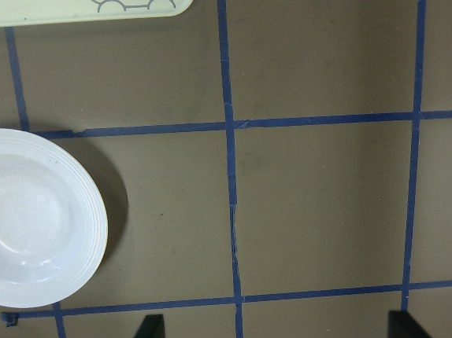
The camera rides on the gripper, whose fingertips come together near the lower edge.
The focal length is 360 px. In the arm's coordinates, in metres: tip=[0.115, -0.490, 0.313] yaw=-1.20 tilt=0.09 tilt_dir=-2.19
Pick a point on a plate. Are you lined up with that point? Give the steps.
Plate: at (40, 228)
Where the gripper would land: (244, 192)
Gap right in the picture ≈ -0.260 m
Gap up in the picture ≈ -0.037 m
Picture right, in the arm's axes = (cos(yaw), sin(yaw)) = (cos(-1.20), sin(-1.20)) = (0.362, -0.932)
Picture up, in the arm's axes = (-sin(yaw), cos(yaw)) = (0.932, 0.362)
Move = gap right × picture right + gap up × picture up = -0.260 × (0.362, -0.932) + (-0.037) × (0.932, 0.362) = (-0.129, 0.229) m
Target = tip + move = (0.115, -0.490) + (-0.129, 0.229) = (-0.014, -0.261) m
Length of the move = √((-0.129)² + 0.229²) = 0.263 m
Lined up (within 0.02 m)? 0.263 ≥ 0.02, so no
